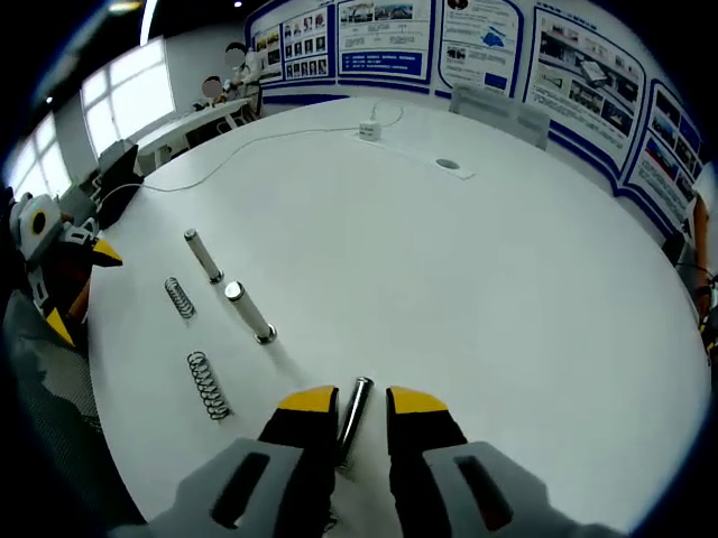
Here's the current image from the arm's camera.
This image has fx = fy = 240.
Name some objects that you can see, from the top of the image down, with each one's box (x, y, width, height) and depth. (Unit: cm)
1. gray chair: [449, 83, 101, 67], 62.8 cm
2. white power adapter: [359, 108, 22, 33], 39.2 cm
3. metal pin: [184, 229, 39, 55], 15.0 cm
4. metal spring: [165, 277, 31, 42], 17.4 cm
5. metal pin: [224, 281, 53, 64], 11.6 cm
6. metal spring: [186, 351, 46, 69], 12.5 cm
7. metal pin: [335, 377, 39, 92], 12.5 cm

